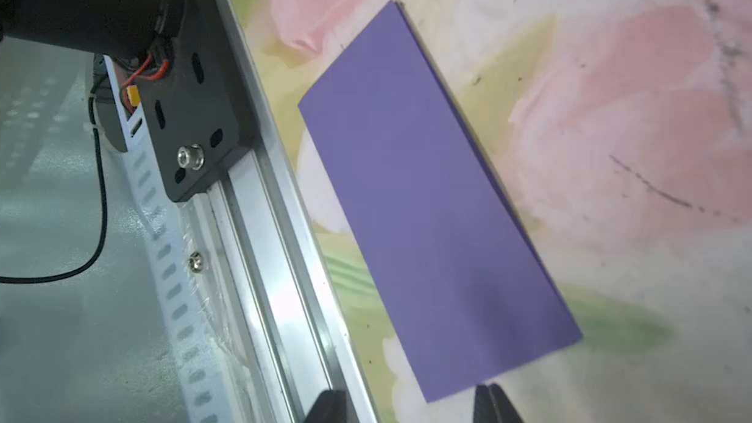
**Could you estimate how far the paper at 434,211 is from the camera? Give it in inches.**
The camera is 5.5 in from the paper at 434,211.

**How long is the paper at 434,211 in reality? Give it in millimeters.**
Around 121 mm long.

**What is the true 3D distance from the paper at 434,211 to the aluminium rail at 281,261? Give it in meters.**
I'd say 0.083 m.

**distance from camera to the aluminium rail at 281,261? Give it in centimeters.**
Roughly 18.5 cm from the viewpoint.

